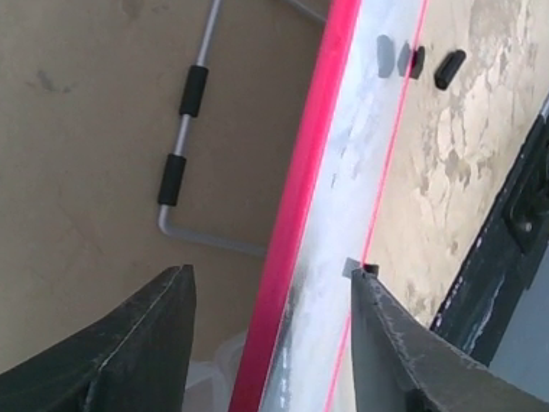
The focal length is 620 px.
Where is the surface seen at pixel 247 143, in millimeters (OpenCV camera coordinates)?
(-15, -37, 365)

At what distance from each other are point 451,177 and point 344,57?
0.428 metres

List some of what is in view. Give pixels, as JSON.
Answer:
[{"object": "wire stand", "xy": [194, 91]}]

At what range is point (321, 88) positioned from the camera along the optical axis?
127 mm

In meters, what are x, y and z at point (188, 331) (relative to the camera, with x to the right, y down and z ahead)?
(-0.019, 0.027, 0.138)

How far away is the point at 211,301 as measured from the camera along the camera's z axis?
0.360 m

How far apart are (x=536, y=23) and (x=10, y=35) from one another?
21.15 inches

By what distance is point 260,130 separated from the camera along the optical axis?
1.218 feet

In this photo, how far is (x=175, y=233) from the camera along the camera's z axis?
0.335 m

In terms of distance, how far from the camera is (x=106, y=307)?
312 mm

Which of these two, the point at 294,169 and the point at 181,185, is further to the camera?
the point at 181,185

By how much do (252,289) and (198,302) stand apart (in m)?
0.040

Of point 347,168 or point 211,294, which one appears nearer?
point 347,168

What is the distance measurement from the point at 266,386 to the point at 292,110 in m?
0.276

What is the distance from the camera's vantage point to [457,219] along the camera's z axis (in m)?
0.550

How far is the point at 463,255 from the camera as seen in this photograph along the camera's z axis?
566 millimetres

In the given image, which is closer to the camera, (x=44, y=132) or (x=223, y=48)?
(x=44, y=132)

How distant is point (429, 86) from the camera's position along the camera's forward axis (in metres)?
0.495
